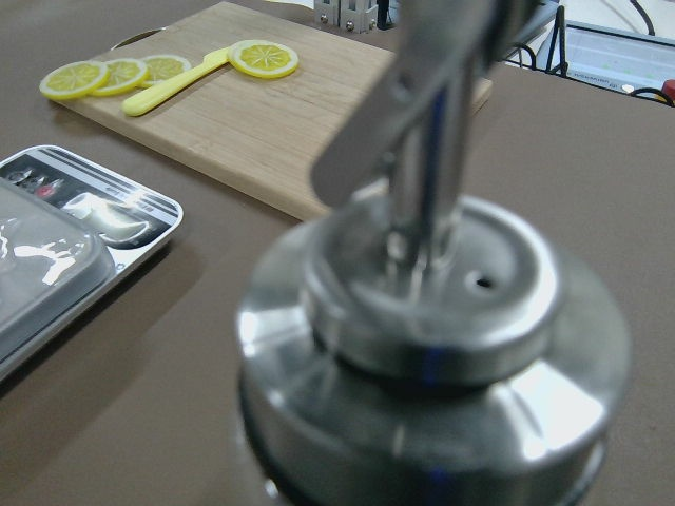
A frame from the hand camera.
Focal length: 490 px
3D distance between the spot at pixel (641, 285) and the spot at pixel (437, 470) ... 26.3 cm
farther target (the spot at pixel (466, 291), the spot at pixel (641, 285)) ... The spot at pixel (641, 285)
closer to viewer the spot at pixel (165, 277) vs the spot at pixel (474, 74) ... The spot at pixel (474, 74)
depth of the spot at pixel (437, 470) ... 10.2 cm
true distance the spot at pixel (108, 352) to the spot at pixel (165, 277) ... 5.6 cm
